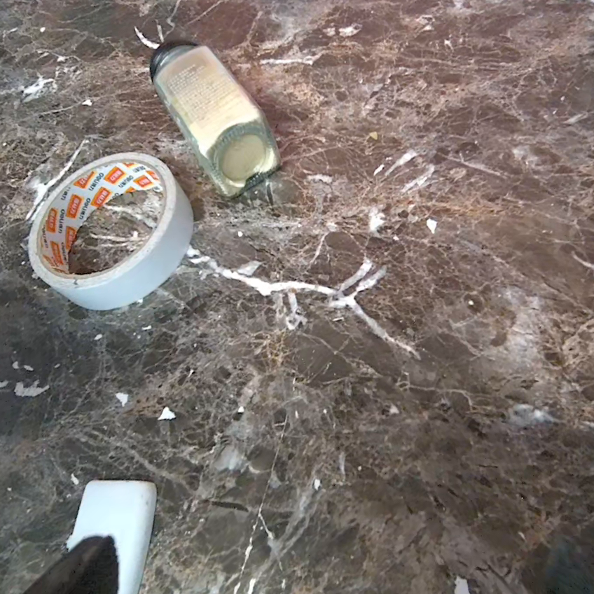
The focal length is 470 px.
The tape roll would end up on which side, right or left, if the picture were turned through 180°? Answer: right
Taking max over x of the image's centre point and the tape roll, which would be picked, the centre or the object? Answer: the centre
